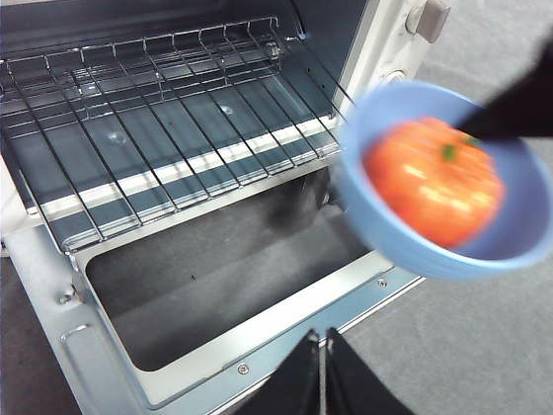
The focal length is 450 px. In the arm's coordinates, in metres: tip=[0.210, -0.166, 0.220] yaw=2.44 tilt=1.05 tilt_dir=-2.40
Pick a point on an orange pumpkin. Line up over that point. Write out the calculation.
Orange pumpkin: pixel (435, 180)
Spot straight below the gripper: below the image
Offset right in the image ≈ 0.075 m
Offset up in the image ≈ 0.119 m
Image right, in the arm's axes = (cos(yaw), sin(yaw)) = (cos(2.44), sin(2.44)) = (-0.764, 0.645)
Image up, in the arm's axes = (-sin(yaw), cos(yaw)) = (-0.645, -0.764)
Move = offset right × image right + offset up × image up = 0.075 × (-0.764, 0.645) + 0.119 × (-0.645, -0.764) = (-0.134, -0.043) m
New position = tip + move = (0.210, -0.166) + (-0.134, -0.043) = (0.076, -0.209) m
Distance to move = √((-0.134)² + (-0.043)²) = 0.141 m
Lined up before the move (within 0.02 m)? 0.141 ≥ 0.02, so no
